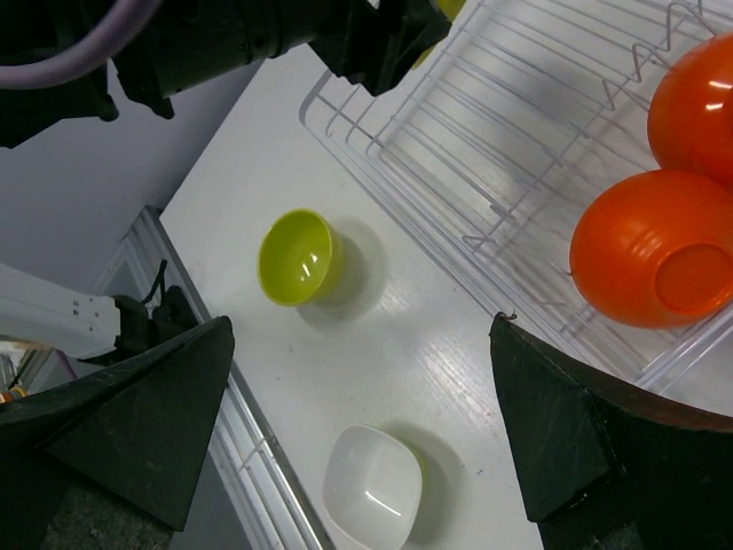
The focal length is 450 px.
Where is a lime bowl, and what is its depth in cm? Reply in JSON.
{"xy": [301, 251], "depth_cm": 55.2}
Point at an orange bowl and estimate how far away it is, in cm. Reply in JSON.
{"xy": [653, 241], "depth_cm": 26.8}
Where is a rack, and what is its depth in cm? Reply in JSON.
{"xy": [489, 151], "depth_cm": 46.4}
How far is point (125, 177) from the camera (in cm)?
75.3
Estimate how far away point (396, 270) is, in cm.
49.8
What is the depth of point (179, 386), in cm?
11.0
